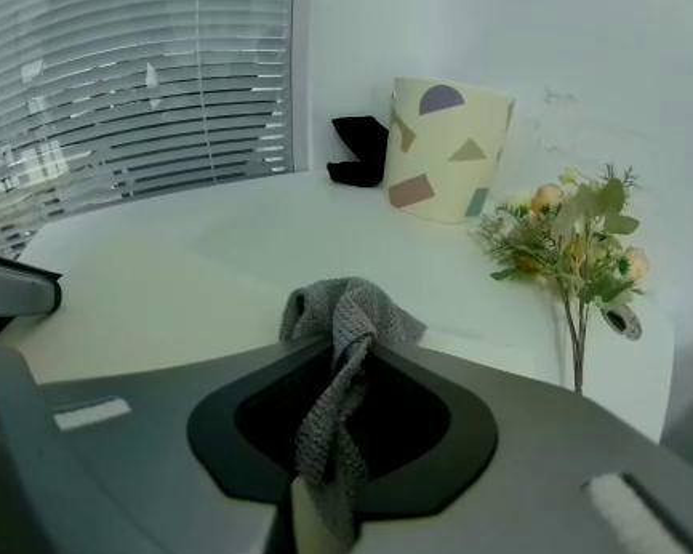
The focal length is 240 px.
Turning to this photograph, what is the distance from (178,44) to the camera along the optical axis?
21.9cm

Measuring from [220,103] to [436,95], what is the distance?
35.3 cm

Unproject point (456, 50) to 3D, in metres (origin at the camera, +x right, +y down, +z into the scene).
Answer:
(0.216, -0.421, 0.308)

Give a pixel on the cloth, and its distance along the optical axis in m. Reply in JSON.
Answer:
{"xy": [340, 340], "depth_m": 0.105}

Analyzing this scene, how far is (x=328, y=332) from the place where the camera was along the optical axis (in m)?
0.116

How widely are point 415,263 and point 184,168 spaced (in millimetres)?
424

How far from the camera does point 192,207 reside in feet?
1.067

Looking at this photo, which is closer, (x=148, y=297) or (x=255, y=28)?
(x=148, y=297)

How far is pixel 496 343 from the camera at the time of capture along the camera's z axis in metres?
0.190

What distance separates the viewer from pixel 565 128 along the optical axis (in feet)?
0.755

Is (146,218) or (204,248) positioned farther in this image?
(146,218)

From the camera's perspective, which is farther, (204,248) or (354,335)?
(204,248)

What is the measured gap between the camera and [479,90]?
197mm

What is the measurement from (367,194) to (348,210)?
61 millimetres

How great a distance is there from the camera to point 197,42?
0.230 m

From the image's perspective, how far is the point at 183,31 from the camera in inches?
8.17

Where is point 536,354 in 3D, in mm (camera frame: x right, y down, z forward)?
(162, 74, 179)

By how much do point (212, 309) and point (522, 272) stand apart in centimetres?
31.9
